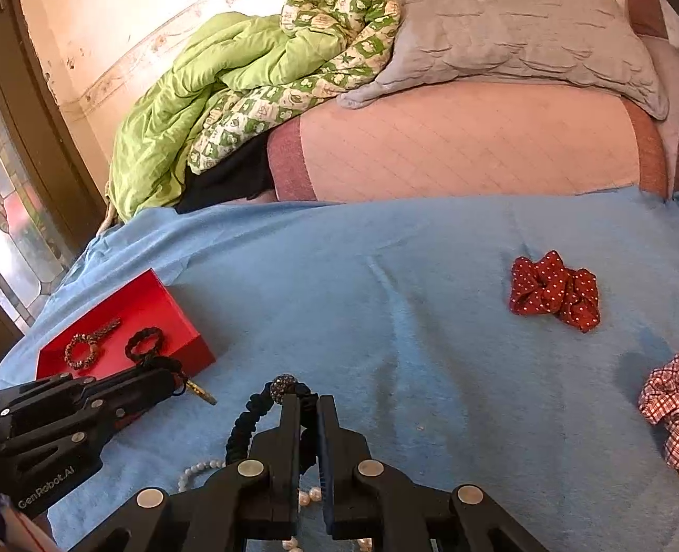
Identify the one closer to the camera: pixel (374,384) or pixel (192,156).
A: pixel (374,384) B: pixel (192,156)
A: pixel (374,384)
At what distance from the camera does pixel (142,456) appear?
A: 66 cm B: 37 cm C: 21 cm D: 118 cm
C: 21 cm
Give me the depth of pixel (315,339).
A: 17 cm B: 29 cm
B: 29 cm
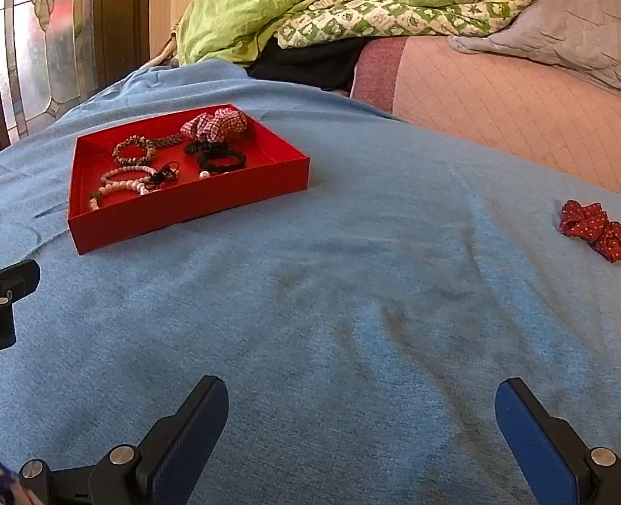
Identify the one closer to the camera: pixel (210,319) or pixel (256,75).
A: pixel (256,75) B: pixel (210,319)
B: pixel (210,319)
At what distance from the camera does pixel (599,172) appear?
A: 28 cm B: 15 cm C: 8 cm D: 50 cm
D: 50 cm
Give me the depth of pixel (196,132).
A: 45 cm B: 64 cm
A: 45 cm
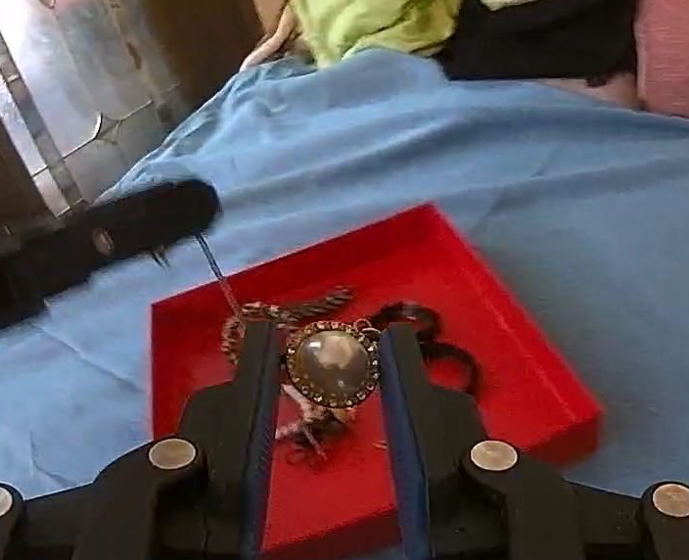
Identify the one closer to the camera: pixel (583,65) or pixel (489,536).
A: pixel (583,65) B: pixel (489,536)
B: pixel (489,536)
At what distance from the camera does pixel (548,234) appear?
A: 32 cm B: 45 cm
B: 45 cm
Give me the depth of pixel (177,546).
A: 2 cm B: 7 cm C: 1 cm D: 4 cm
B: 7 cm
